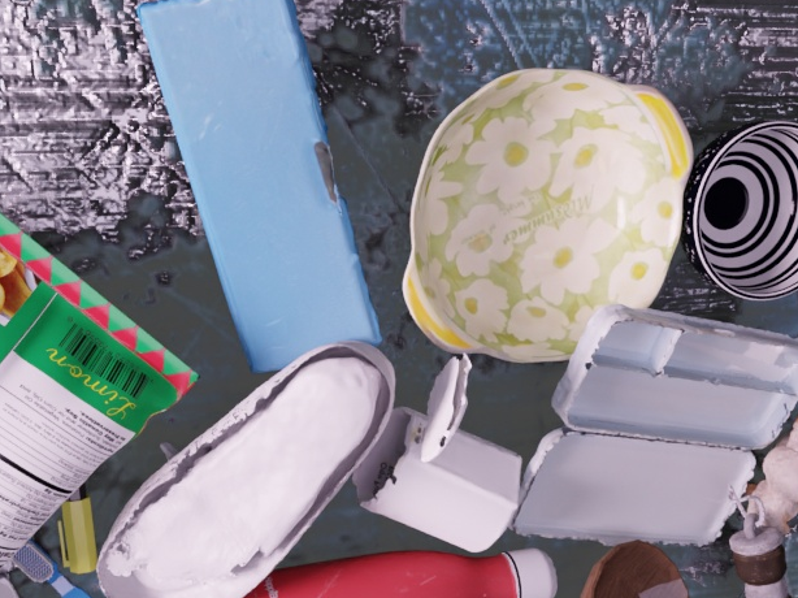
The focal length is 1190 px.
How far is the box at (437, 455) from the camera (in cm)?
78.8
